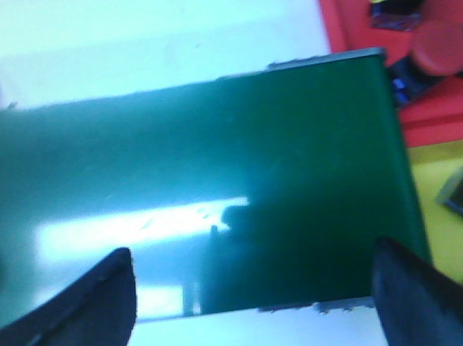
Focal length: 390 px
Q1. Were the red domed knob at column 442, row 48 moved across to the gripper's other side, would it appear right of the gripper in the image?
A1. No.

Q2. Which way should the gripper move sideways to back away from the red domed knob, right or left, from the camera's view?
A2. Left.

